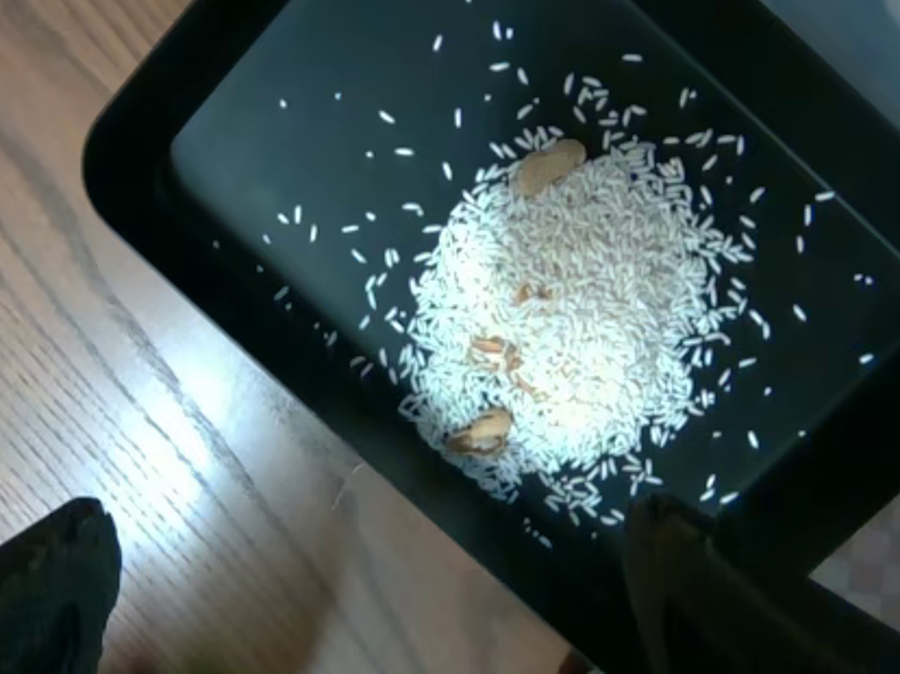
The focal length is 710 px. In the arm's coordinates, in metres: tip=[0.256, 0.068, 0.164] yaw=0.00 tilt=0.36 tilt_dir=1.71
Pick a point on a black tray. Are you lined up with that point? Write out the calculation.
Black tray: pixel (307, 31)
Spot straight below the gripper: (387, 329)
Error right in the image ~ -0.030 m
Error up in the image ~ 0.110 m
Image right, in the arm's axes = (cos(yaw), sin(yaw)) = (cos(0.00), sin(0.00)) = (1.000, 0.000)
Image up, in the arm's axes = (-sin(yaw), cos(yaw)) = (0.000, 1.000)
Move = error right * image right + error up * image up = -0.030 * (1.000, 0.000) + 0.110 * (0.000, 1.000) = (-0.030, 0.110) m
New position = tip + move = (0.256, 0.068) + (-0.030, 0.110) = (0.226, 0.178) m
Distance to move = sqrt((-0.030)**2 + 0.110**2) = 0.114 m
Lined up (within 0.02 m)? 0.114 >= 0.02, so no
